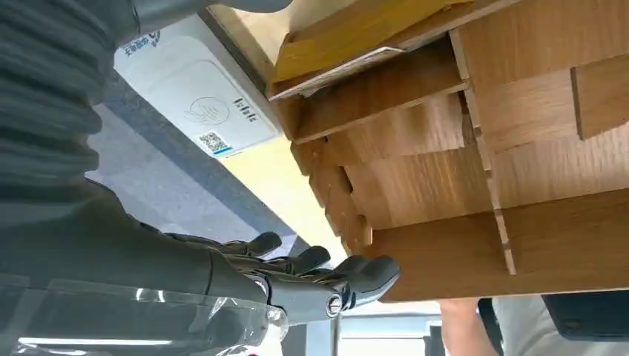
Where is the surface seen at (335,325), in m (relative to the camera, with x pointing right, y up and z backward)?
(0.096, -0.674, -1.487)

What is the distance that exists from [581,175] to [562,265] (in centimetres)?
6.2

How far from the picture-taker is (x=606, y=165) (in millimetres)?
201

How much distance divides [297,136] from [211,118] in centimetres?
9.8

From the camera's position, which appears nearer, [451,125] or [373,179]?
[451,125]

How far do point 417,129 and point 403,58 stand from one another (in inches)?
1.71

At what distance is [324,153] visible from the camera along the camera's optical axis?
23.6cm

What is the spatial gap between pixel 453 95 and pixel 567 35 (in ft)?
0.181

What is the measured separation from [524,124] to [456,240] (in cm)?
9.4

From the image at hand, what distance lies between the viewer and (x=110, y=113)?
4.524 feet

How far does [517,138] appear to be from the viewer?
196 mm

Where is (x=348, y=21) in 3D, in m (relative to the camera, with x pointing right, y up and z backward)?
(0.020, 0.097, -0.193)

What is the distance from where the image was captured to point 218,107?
0.250 meters

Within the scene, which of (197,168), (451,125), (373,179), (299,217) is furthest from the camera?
(197,168)

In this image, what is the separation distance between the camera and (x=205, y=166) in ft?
5.258

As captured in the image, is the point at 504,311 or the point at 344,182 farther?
the point at 504,311

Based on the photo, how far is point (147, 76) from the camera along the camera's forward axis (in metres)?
0.233

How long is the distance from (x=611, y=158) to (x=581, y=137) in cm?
3.8

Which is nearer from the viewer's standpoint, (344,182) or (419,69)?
(419,69)

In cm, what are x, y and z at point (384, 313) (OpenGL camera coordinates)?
(67.5, -129.2, -310.5)

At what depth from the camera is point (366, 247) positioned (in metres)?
0.268

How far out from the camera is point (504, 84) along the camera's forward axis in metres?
0.180

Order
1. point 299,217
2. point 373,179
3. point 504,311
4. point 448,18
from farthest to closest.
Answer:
point 504,311, point 299,217, point 373,179, point 448,18
